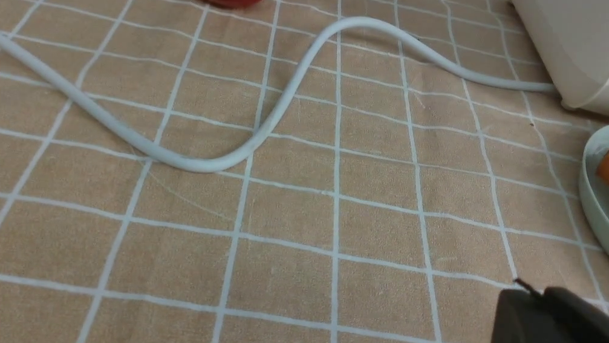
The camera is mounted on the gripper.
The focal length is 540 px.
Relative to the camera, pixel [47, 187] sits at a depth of 23.1 centimeters.
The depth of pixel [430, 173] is 31.5 centimeters.
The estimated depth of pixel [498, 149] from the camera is 35.0 centimeters.
